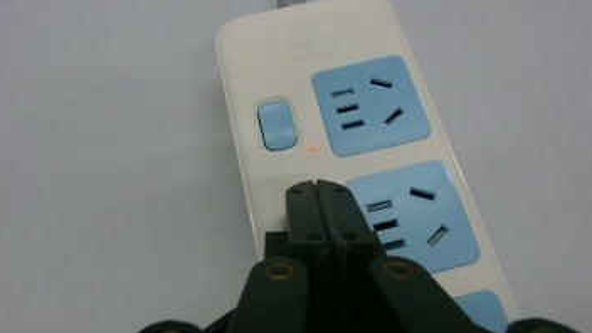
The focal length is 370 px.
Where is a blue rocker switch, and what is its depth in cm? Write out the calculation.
Location: (280, 137)
Endpoints: (261, 130), (293, 122)
Apparent size = √((293 − 261)² + (130 − 122)²) = 33 px
Real size ≈ 1.1 cm
Depth = focal length × real size ÷ apparent size = 370 × 1.1 ÷ 33 = 12.3 cm
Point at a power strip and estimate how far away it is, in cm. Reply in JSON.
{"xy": [333, 115], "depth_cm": 12.4}
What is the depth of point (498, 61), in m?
0.164
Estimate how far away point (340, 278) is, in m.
0.074
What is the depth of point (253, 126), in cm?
12.6
